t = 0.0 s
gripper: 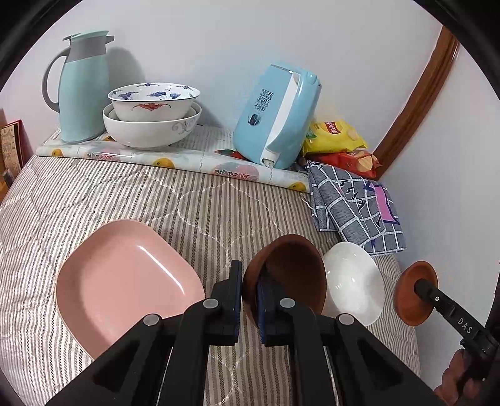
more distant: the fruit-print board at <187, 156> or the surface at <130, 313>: The fruit-print board at <187, 156>.
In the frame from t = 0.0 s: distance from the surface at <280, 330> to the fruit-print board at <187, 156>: 29.5 cm.
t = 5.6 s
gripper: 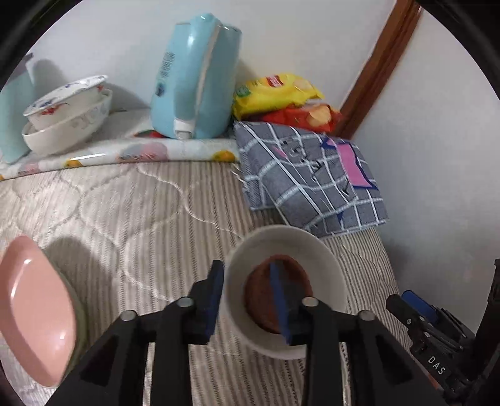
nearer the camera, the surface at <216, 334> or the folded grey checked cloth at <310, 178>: The surface at <216, 334>.
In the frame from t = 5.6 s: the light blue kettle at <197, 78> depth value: 16.6 cm.
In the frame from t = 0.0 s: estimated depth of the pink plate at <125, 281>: 16.5 cm.
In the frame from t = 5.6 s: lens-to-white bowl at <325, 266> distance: 18.1 cm.
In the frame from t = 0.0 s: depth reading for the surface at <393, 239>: 34.6 cm.
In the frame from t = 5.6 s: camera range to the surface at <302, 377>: 15.0 cm.
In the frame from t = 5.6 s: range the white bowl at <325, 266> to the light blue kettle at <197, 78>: 24.4 cm.
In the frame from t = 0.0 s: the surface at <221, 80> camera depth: 35.4 cm.
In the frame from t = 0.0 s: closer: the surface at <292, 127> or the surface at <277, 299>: The surface at <277, 299>.
